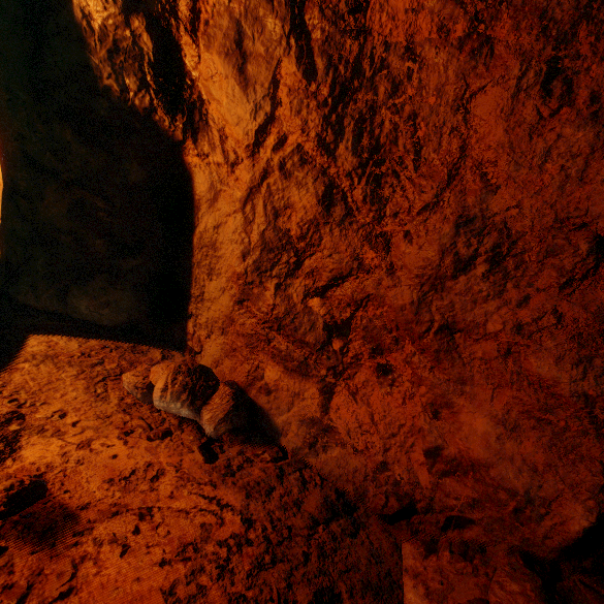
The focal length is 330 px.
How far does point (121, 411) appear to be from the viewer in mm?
1532

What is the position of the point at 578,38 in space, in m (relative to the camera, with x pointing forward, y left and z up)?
(1.08, -0.92, 0.88)

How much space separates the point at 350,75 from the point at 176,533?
6.01 feet

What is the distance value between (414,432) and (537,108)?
1297mm

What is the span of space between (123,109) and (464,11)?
1557 millimetres

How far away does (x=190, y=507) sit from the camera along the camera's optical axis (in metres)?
1.18

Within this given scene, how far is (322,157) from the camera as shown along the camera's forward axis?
150 centimetres

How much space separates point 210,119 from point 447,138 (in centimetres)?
114

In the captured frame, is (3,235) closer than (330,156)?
No

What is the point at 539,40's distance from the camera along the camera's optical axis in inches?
44.4

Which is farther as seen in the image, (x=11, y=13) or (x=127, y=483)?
(x=11, y=13)

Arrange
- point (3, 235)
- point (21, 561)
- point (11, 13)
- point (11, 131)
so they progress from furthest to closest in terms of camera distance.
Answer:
point (3, 235)
point (11, 131)
point (11, 13)
point (21, 561)

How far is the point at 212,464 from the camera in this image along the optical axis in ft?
4.56

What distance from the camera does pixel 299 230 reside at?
1.57 m

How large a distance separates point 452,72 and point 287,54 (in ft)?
2.31

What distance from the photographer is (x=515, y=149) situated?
1.21 m

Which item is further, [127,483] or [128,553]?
[127,483]

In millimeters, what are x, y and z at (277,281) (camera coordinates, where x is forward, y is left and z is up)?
(1640, 120, 102)

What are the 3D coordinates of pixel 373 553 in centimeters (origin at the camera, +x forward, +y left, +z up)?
(117, -26, -91)

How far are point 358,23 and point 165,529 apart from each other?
1996 mm

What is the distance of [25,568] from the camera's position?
2.87ft

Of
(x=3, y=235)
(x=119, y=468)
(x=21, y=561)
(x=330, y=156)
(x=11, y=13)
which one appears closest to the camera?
(x=21, y=561)

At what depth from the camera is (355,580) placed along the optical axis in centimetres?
106
